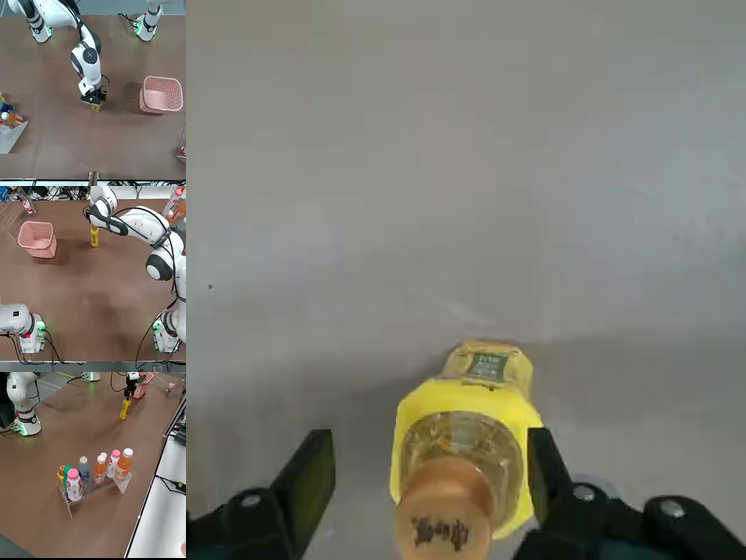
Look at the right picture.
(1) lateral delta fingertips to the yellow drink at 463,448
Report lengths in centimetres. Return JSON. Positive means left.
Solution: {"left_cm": -1.0}
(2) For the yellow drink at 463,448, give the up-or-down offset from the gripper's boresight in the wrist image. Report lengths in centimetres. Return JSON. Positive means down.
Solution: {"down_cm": 0.3}
